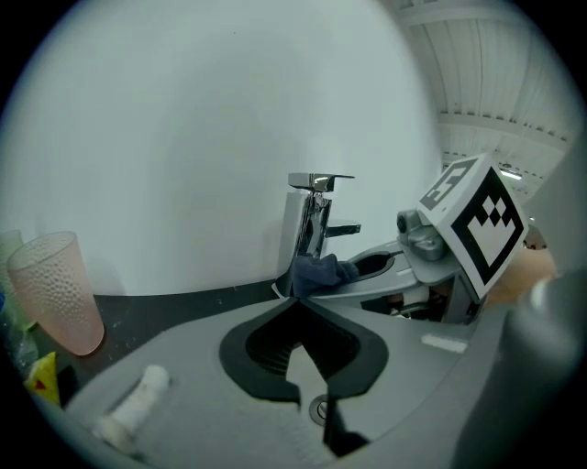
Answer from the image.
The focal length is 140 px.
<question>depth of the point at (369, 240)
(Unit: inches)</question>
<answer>~16.6 in</answer>
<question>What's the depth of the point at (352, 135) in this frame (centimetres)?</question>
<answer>~26.0 cm</answer>
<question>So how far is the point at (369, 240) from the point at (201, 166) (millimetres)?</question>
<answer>~468 mm</answer>
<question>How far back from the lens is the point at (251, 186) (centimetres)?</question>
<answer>~17.9 cm</answer>
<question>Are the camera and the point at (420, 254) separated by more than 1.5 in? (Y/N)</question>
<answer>Y</answer>
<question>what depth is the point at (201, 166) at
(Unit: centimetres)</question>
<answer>~13.5 cm</answer>
